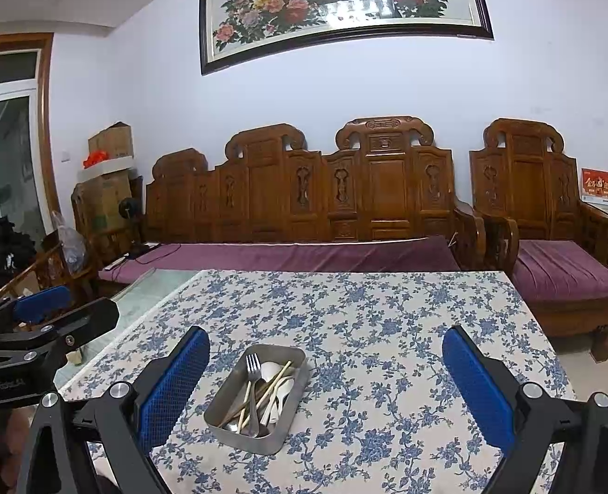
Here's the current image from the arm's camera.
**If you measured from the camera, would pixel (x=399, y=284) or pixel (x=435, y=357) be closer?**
Pixel (x=435, y=357), I think.

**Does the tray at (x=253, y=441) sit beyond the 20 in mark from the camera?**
no

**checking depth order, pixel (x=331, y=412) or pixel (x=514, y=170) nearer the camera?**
Closer: pixel (x=331, y=412)

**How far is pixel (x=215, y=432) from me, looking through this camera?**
14.2 in, roughly.

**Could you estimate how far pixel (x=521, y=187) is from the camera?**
Around 46.3 in.

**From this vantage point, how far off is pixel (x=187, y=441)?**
About 14.7 in.

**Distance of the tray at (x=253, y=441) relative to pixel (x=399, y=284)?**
Around 23.4 in, point to point.

